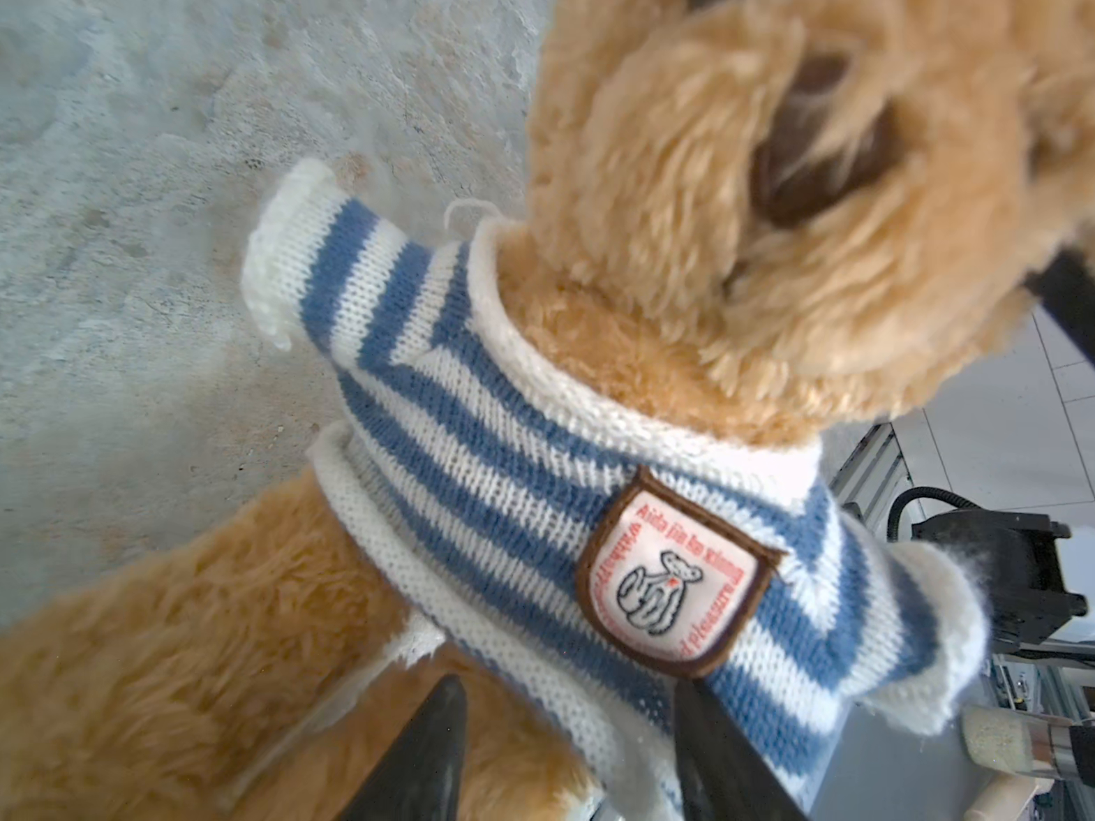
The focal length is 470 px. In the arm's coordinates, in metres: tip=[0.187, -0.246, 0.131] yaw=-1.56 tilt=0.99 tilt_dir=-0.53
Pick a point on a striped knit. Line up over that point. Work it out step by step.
Striped knit: pixel (477, 459)
Spot straight below the gripper: (368, 655)
Offset right in the picture ≈ -0.026 m, after correcting for the viewing angle (in raw pixels, the point is right of the landing spot)
Offset up in the picture ≈ 0.041 m
Picture right, in the arm's axes = (cos(yaw), sin(yaw)) = (cos(-1.56), sin(-1.56)) = (0.011, -1.000)
Picture up, in the arm's axes = (-sin(yaw), cos(yaw)) = (1.000, 0.011)
Move = offset right · picture right + offset up · picture up = -0.026 · (0.011, -1.000) + 0.041 · (1.000, 0.011) = (0.041, 0.026) m
New position = tip + move = (0.187, -0.246) + (0.041, 0.026) = (0.228, -0.220) m
Distance to move = √(0.041² + 0.026²) = 0.049 m
Lined up already (within 0.02 m)? 0.049 ≥ 0.02, so no
